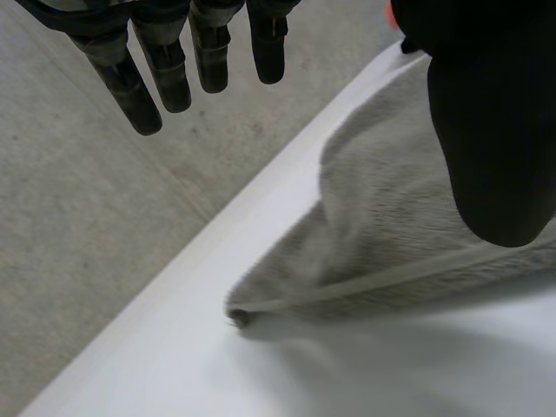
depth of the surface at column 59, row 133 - 55.8 centimeters
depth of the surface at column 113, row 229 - 59.3 centimeters
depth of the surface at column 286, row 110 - 76.6 centimeters
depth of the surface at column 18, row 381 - 52.6 centimeters
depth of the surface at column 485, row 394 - 13.3 centimeters
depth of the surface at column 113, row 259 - 59.2 centimeters
